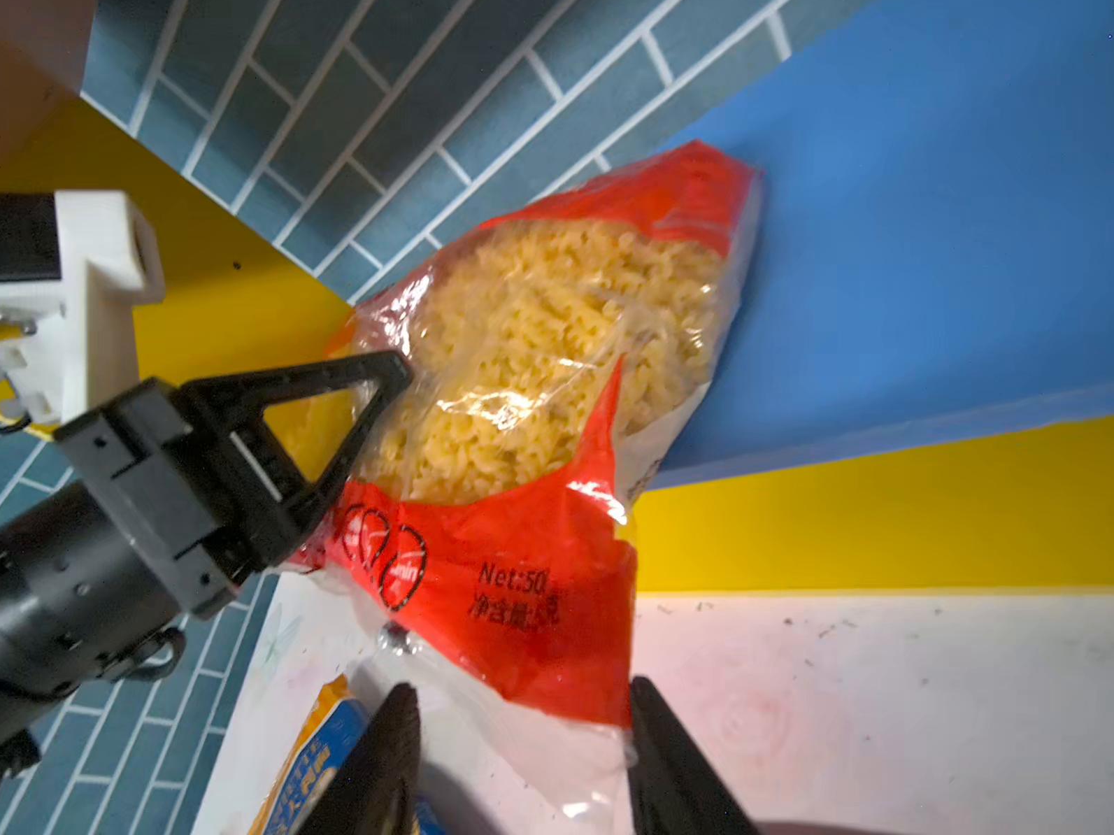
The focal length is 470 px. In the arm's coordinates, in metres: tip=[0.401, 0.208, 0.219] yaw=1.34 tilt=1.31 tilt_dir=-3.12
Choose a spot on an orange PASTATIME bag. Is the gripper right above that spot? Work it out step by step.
Orange PASTATIME bag: pixel (559, 323)
Going straight down, the gripper lands at: (825, 807)
Error right in the image ≈ 0.018 m, ignoring height (the point only appears left of the landing spot because of the viewpoint)
Error up in the image ≈ 0.110 m
Image right, in the arm's axes = (cos(yaw), sin(yaw)) = (cos(1.34), sin(1.34)) = (0.229, 0.973)
Image up, in the arm's axes = (-sin(yaw), cos(yaw)) = (-0.973, 0.229)
Move = error right · image right + error up · image up = 0.018 · (0.229, 0.973) + 0.110 · (-0.973, 0.229) = (-0.103, 0.043) m
Target = tip + move = (0.401, 0.208) + (-0.103, 0.043) = (0.298, 0.251) m
Distance to move = √((-0.103)² + 0.043²) = 0.112 m
Lined up (within 0.02 m)? 0.112 ≥ 0.02, so no
